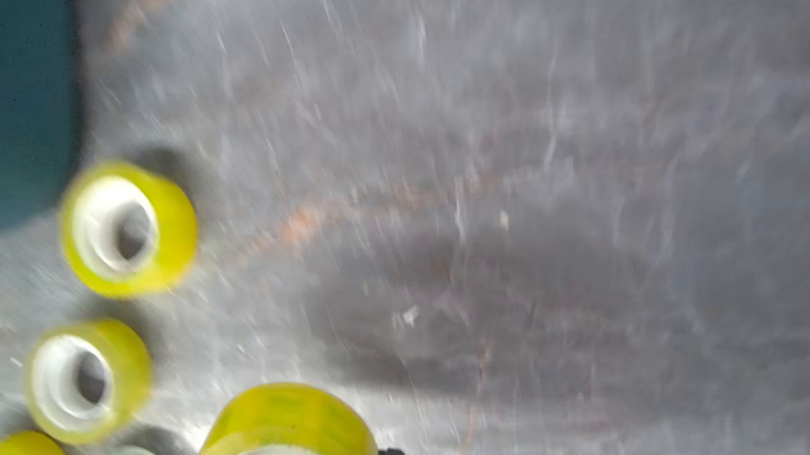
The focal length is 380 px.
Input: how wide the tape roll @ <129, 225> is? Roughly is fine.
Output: Looks like 2 inches.
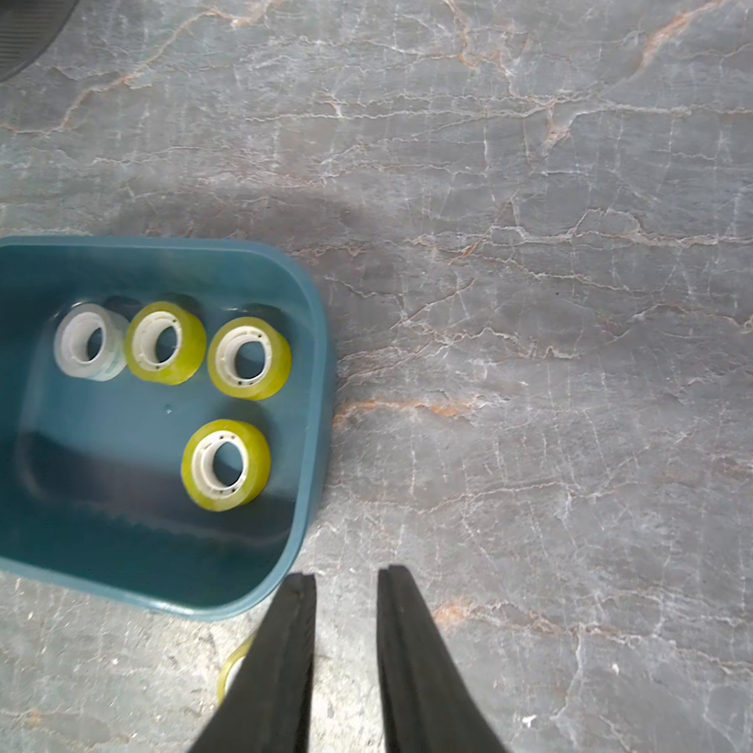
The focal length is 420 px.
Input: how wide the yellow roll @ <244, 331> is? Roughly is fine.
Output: Looks like 2 inches.
